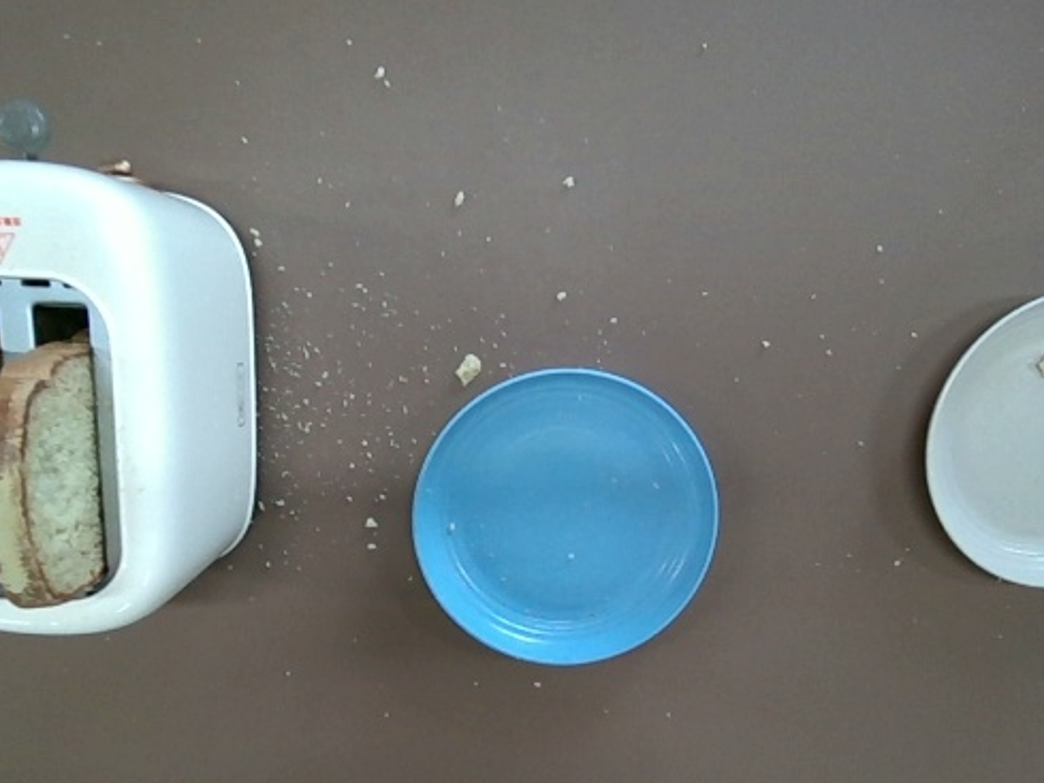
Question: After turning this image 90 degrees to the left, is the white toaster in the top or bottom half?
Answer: bottom

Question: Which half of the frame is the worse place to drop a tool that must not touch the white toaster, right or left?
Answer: left

